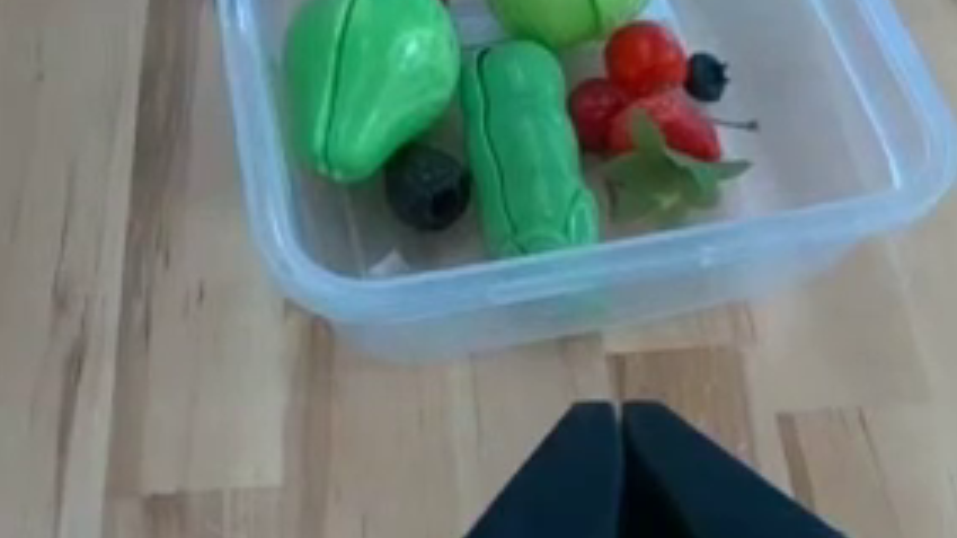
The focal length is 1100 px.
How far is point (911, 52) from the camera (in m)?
0.283
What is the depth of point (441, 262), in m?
0.321
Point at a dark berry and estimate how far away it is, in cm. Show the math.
Location: (424, 177)
Edge pixels: (395, 155), (457, 217)
Size in pixels = √((457 − 395)² + (217 − 155)²) = 88 px
Physical size ≈ 2.5 cm
Depth = focal length × physical size / size in pixels = 1100 × 2.5 / 88 = 31.2 cm
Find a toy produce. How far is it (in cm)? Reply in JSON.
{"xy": [373, 42], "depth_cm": 30.2}
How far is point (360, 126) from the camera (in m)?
0.300
